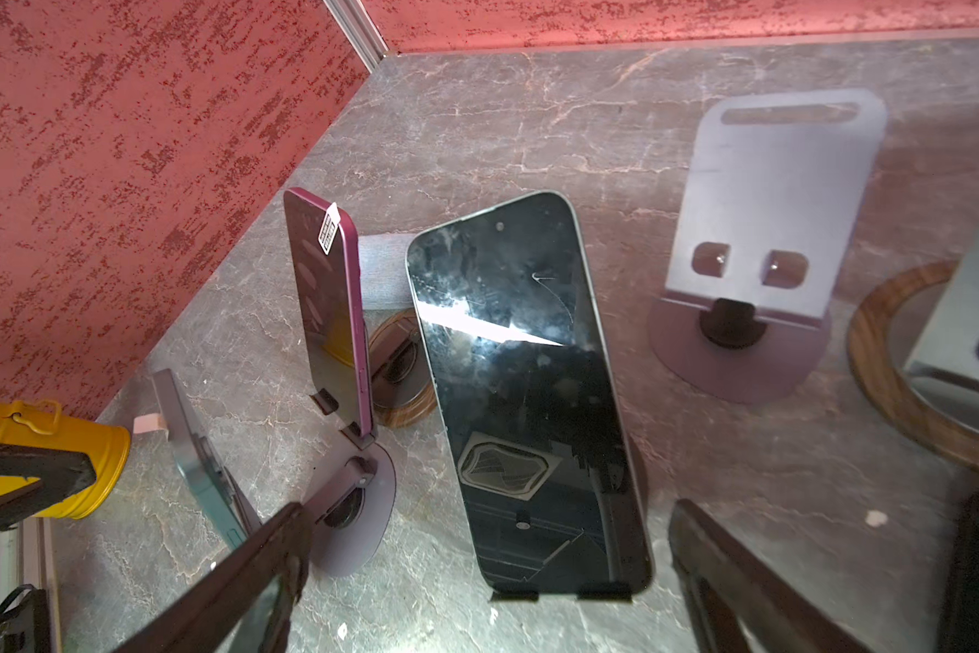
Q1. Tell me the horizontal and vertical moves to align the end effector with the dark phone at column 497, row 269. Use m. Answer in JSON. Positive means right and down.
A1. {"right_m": 0.008, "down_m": -0.037}

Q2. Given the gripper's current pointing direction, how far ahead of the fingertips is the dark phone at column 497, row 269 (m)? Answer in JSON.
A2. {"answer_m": 0.073}

